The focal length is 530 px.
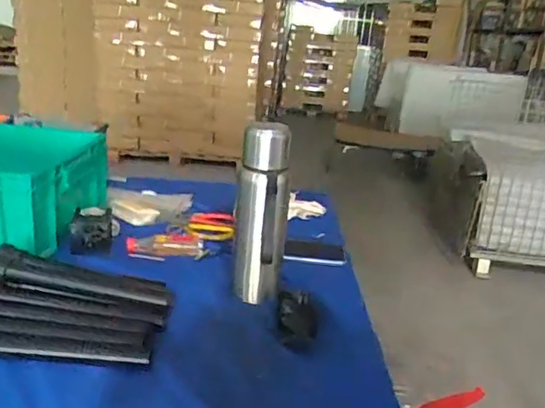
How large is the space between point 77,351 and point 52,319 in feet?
0.25

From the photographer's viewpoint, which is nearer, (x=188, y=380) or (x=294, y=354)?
(x=188, y=380)

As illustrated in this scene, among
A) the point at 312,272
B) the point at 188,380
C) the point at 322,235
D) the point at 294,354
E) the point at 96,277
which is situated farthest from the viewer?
the point at 322,235

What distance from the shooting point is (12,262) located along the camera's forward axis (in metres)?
0.70

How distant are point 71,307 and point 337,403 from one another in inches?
13.64

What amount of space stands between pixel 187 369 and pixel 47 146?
65.7cm

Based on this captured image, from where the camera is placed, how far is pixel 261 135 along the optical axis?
682mm

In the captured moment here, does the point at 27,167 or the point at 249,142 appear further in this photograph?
the point at 27,167

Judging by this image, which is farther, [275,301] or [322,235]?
[322,235]

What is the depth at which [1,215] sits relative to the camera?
0.78m

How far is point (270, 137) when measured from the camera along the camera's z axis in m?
0.69

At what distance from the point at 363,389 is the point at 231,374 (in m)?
0.15

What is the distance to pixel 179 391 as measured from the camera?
55.5 cm

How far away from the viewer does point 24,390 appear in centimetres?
52.9

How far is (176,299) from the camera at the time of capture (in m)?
0.71

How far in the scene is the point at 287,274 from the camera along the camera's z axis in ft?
2.68

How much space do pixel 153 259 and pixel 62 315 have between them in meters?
0.22

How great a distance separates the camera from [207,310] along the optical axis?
0.70 meters

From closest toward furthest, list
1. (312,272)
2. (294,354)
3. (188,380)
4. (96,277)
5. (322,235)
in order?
1. (188,380)
2. (294,354)
3. (96,277)
4. (312,272)
5. (322,235)

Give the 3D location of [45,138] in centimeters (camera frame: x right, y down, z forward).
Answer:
(-45.1, -13.1, 105.8)

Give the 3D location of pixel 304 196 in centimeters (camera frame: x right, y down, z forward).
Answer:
(7.6, -1.8, 125.3)

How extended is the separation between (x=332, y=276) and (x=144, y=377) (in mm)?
383

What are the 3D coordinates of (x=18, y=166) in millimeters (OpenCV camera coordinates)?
(-505, -75, 1056)
